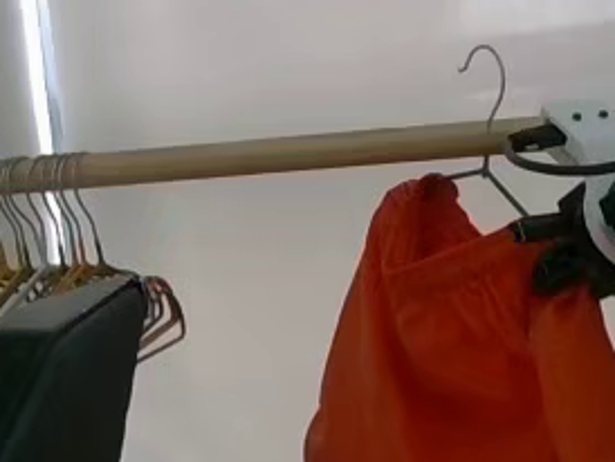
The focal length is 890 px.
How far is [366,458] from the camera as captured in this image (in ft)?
2.13

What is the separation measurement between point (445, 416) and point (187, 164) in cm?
31.3

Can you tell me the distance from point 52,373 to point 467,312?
20.89 inches

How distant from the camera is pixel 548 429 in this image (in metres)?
0.56

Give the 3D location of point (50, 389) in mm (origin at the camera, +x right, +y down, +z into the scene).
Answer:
(-22, 13, 75)

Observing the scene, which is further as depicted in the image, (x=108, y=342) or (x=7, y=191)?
(x=7, y=191)

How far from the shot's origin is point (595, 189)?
0.48 m

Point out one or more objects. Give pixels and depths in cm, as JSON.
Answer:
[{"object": "rod", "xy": [308, 149], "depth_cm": 72.6}]

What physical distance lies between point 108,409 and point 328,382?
616 millimetres

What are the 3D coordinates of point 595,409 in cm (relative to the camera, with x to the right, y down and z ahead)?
(16.8, 10.4, 50.5)

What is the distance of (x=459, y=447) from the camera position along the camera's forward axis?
60.9 cm

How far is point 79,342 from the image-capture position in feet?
0.27

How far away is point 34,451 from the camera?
7.1cm

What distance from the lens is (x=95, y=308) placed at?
90mm

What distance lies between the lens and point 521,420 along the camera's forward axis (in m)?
0.58

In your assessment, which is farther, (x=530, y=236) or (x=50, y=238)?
(x=50, y=238)

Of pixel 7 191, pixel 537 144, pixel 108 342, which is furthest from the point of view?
pixel 7 191

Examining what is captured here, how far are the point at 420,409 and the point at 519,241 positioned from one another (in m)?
0.15
